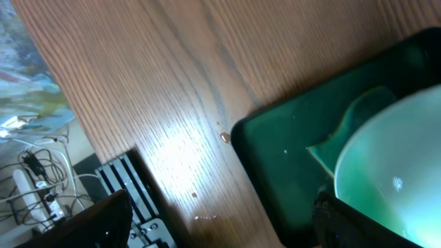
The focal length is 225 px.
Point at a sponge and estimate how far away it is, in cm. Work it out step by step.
Position in the image: (348, 127)
Edges: (319, 163), (391, 91)
Size in pixels = sqrt((391 - 319)^2 + (163 - 91)^2) = 102 px
Physical size ≈ 11.8 cm
Depth = focal length * physical size / size in pixels = 225 * 11.8 / 102 = 26.0 cm
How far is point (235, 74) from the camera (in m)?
0.309
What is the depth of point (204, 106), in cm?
31.9
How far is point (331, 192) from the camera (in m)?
0.306
